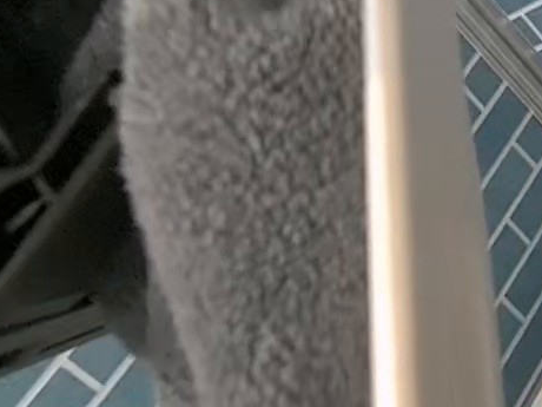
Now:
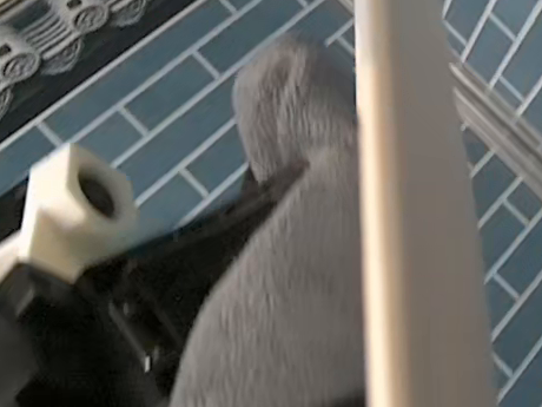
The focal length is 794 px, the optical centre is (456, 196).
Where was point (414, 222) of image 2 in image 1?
moved
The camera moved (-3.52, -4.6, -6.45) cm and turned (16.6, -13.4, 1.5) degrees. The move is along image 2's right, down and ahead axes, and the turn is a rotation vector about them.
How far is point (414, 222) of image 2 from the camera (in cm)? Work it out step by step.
Match in image 1: it moved, so can't triangulate
Estimated depth ≈ 7.7 cm
